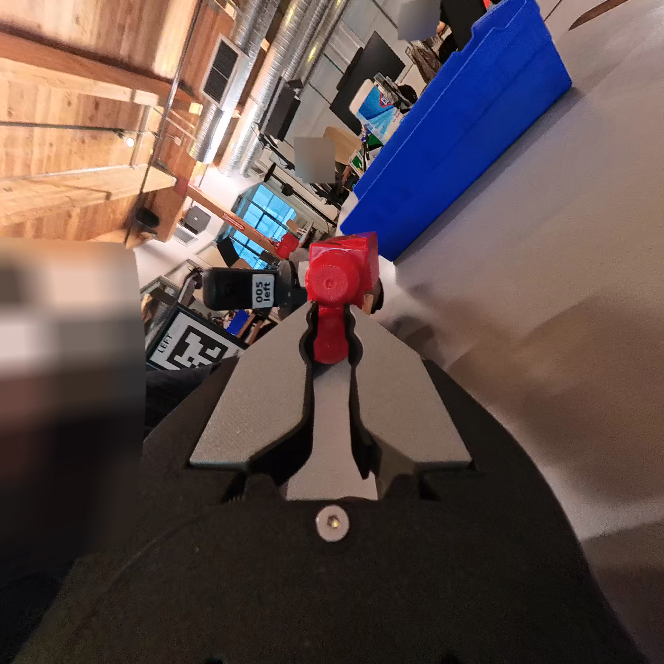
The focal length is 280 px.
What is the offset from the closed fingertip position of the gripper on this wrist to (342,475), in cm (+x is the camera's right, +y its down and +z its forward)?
(1.0, 14.3, 9.7)

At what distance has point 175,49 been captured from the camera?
11.767 ft

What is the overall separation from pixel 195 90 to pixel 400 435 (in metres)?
5.673

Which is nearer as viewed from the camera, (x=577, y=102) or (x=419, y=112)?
(x=577, y=102)

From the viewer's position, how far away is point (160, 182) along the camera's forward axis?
4356mm

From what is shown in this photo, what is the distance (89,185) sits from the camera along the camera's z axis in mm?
3403

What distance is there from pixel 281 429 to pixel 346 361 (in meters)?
0.311

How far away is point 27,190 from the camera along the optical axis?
2796 mm

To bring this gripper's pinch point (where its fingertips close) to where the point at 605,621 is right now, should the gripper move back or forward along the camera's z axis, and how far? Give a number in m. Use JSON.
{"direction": "back", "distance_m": 0.110}

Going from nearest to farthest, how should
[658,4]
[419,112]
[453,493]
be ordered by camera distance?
1. [453,493]
2. [658,4]
3. [419,112]

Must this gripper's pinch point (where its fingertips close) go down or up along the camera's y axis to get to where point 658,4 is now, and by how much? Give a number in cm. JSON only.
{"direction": "up", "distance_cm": 27.6}

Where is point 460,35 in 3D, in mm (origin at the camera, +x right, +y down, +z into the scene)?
(815, -1889, 1772)

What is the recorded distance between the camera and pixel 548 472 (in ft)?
0.418

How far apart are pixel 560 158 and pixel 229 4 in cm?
513.7

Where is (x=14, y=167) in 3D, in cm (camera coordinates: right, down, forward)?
(-309.9, -160.1, 271.8)

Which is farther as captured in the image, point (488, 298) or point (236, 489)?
point (488, 298)

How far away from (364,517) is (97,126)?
4.900 meters

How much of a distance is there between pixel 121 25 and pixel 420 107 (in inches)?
167.92

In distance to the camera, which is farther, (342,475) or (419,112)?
(419,112)

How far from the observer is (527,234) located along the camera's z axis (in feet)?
0.738

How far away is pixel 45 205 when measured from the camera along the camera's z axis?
9.352 feet

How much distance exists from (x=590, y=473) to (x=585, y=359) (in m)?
0.055

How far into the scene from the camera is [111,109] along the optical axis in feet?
10.804

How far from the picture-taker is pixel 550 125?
0.284m

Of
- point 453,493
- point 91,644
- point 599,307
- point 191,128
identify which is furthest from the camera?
point 191,128

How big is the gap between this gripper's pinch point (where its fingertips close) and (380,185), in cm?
28.3

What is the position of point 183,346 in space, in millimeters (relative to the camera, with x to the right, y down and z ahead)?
(-505, 48, 948)
